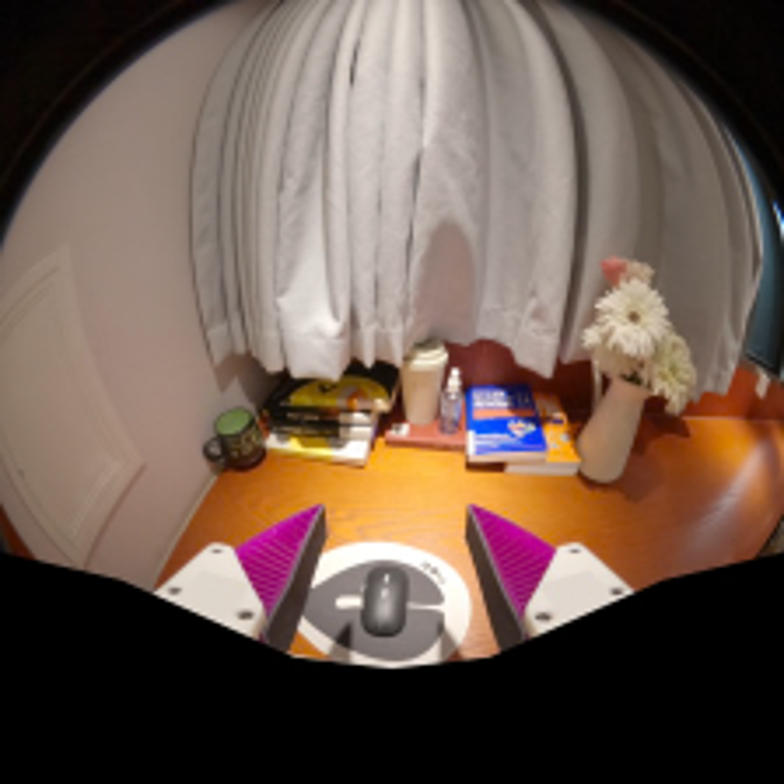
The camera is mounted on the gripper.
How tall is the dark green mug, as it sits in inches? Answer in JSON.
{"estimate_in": 4}

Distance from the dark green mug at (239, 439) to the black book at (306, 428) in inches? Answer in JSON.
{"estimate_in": 5}

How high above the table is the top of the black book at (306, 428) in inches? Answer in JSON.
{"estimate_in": 2}

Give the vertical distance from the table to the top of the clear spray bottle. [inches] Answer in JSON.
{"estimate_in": 6}

